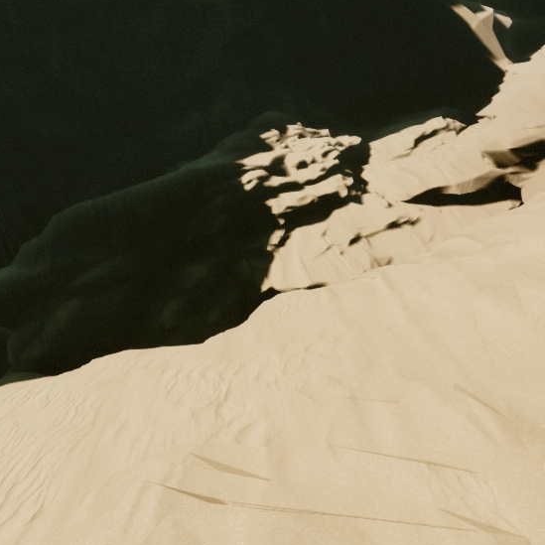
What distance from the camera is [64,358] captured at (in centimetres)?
1304

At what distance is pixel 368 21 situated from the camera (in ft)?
59.5

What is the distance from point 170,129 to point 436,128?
560 inches

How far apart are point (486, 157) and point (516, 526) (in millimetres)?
14035

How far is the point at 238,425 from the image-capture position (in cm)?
430

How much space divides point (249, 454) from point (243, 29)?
21987 mm

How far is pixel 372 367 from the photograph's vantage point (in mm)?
4356

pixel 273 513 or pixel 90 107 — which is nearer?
pixel 273 513

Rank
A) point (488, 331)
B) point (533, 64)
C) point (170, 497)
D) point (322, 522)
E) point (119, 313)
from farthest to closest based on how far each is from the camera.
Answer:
point (533, 64)
point (119, 313)
point (488, 331)
point (170, 497)
point (322, 522)

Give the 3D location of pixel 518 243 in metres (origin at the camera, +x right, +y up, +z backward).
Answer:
(3.21, 0.37, -4.12)

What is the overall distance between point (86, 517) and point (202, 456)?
130cm

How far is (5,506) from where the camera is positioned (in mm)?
5500

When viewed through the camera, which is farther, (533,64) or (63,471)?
(533,64)

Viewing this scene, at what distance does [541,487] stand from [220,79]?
72.1ft

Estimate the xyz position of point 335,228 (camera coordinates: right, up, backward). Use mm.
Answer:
(2655, 1838, -13480)

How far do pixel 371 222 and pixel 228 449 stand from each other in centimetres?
1138

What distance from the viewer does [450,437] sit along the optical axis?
9.63 ft

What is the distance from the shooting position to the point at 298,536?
85.8 inches

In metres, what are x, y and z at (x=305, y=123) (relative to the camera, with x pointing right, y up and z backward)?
(1.87, 8.45, -18.26)

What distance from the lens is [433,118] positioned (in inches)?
662

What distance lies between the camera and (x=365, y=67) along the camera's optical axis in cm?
1875

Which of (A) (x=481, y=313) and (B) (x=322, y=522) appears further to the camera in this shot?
(A) (x=481, y=313)

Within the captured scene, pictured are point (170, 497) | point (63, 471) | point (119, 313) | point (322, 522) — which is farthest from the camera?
point (119, 313)
